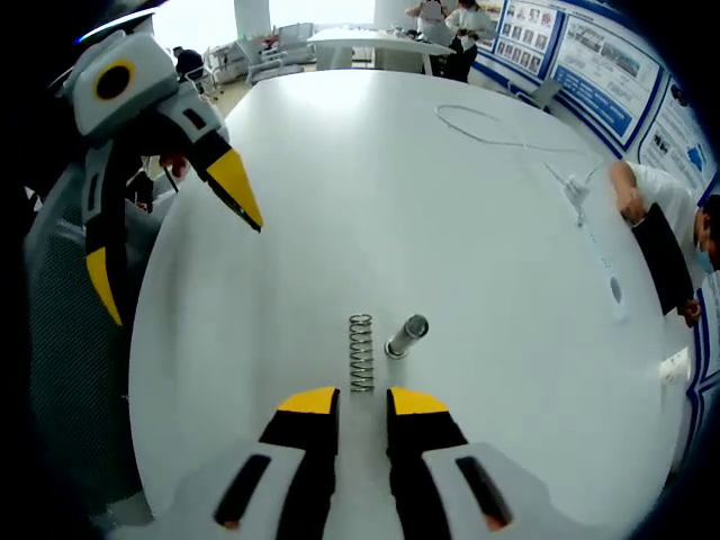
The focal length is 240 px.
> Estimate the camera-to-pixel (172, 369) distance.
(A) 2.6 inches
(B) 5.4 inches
(B)
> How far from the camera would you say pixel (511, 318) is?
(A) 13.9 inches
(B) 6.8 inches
(B)
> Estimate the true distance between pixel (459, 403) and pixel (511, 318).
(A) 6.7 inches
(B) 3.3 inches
(B)
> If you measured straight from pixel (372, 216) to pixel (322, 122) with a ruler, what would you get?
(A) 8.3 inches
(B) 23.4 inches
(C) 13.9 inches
(A)
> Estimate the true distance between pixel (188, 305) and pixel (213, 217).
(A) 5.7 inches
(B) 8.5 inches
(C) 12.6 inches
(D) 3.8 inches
(D)
